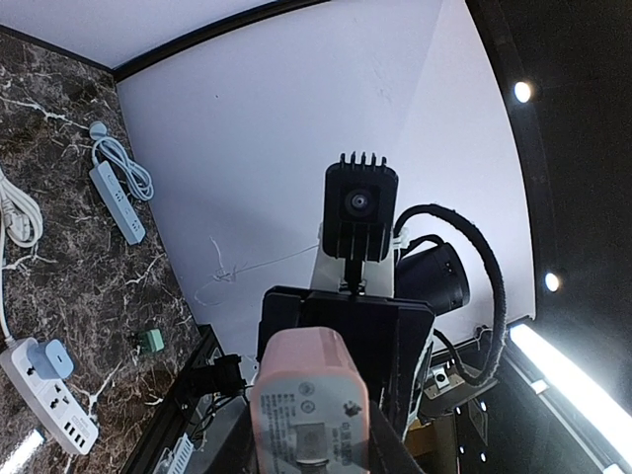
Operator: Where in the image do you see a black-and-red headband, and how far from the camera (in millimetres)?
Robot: I don't see any black-and-red headband in this image.
Operator: Along the viewing direction, how far away is the spot at pixel (529, 369) (millimetres)?
Robot: Roughly 618 mm
